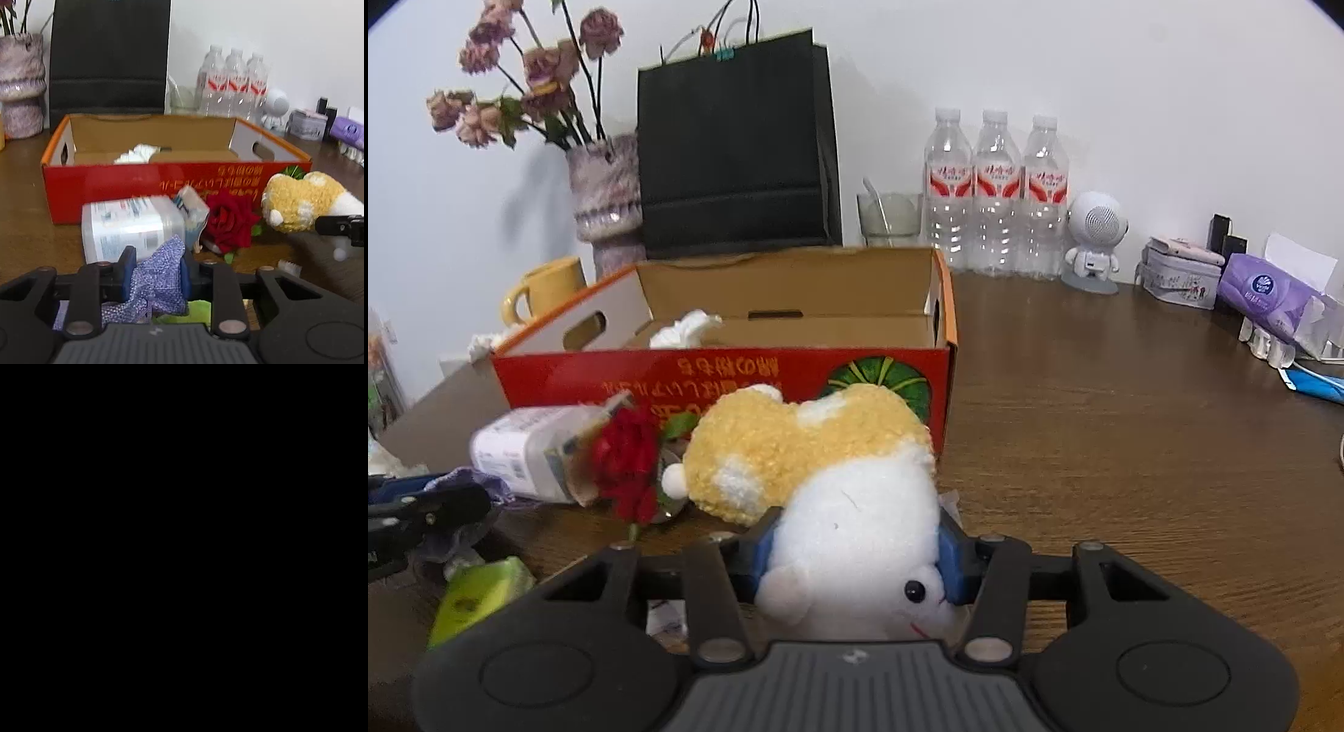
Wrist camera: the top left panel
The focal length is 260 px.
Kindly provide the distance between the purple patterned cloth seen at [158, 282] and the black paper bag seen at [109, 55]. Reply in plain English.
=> About 50.9 cm, straight-line.
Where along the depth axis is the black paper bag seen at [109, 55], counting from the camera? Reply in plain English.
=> Estimated at 49.5 cm.
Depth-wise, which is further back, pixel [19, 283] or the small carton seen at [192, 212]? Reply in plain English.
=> That's the small carton seen at [192, 212].
